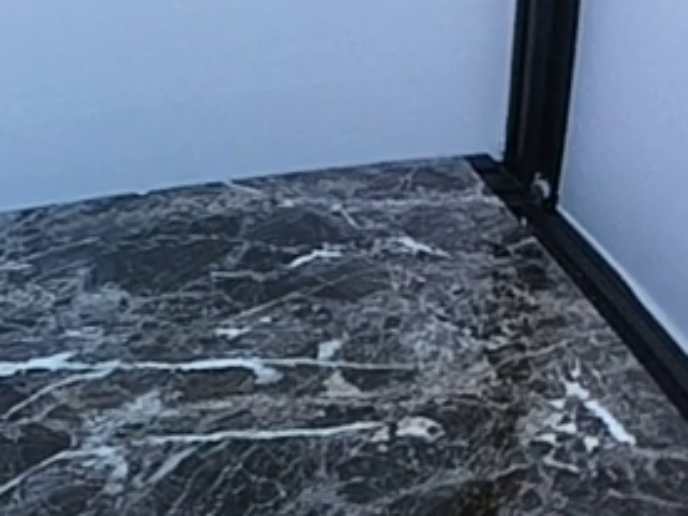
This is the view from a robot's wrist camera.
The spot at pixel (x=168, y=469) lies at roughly 0.282m from the camera.
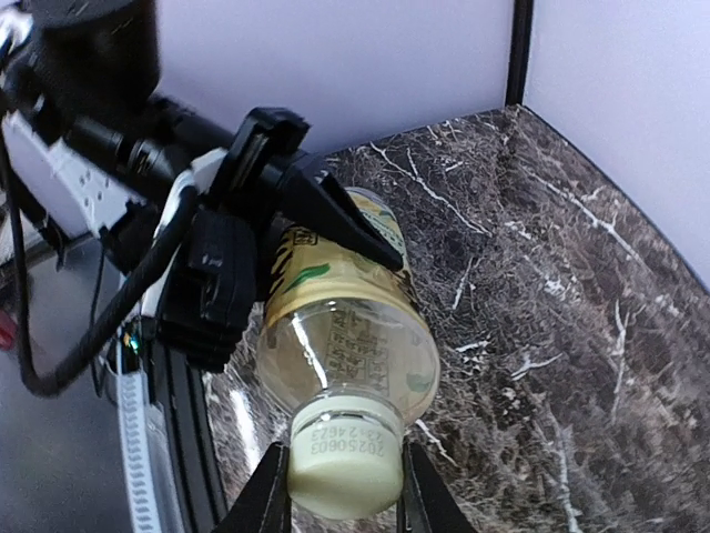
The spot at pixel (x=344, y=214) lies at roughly 0.159m from the camera.
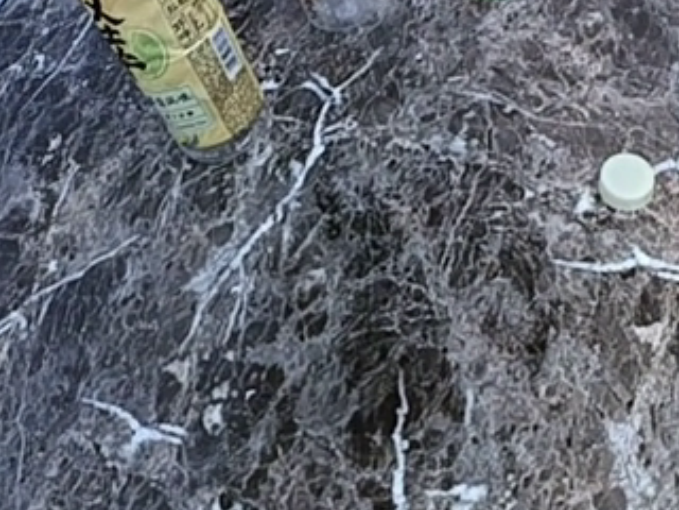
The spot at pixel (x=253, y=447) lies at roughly 0.352m from the camera.
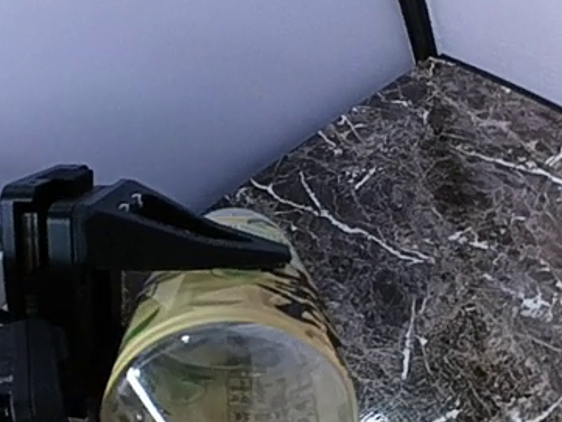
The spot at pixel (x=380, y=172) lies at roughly 0.649m from the camera.
